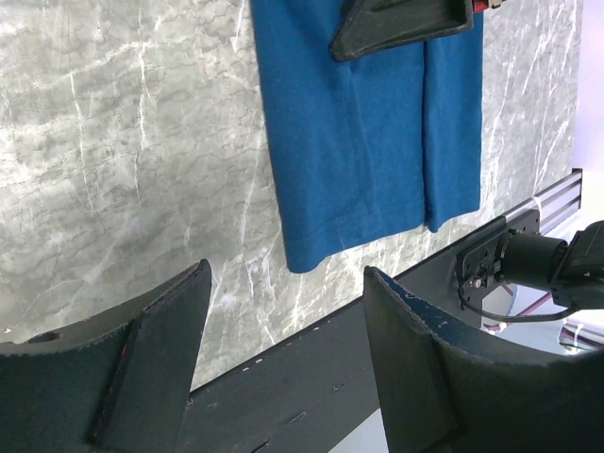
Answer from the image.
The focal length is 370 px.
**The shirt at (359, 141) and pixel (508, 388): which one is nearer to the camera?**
pixel (508, 388)

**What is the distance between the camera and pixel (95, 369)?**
67 mm

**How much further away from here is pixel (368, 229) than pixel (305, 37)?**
60 mm

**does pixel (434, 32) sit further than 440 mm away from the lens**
no

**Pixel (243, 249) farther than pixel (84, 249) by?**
56 mm

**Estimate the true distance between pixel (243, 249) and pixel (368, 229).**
108 mm

